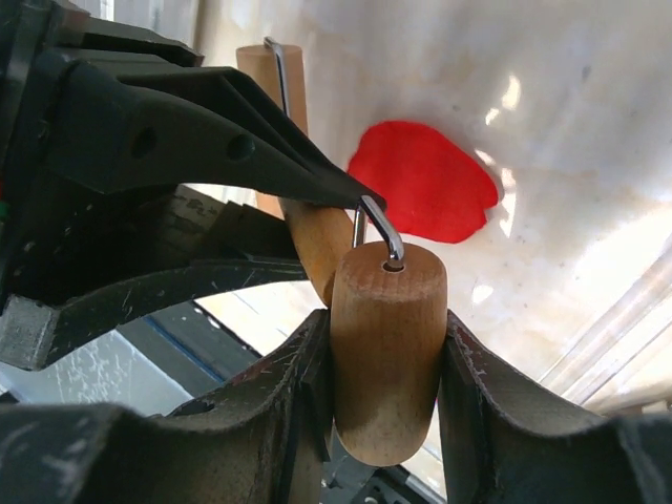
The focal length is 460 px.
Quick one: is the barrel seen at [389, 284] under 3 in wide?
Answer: yes
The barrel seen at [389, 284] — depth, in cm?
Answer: Looks like 10.4 cm.
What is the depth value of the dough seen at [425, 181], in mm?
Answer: I'd estimate 242 mm.
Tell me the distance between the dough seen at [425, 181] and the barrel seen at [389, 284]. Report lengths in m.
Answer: ~0.147 m
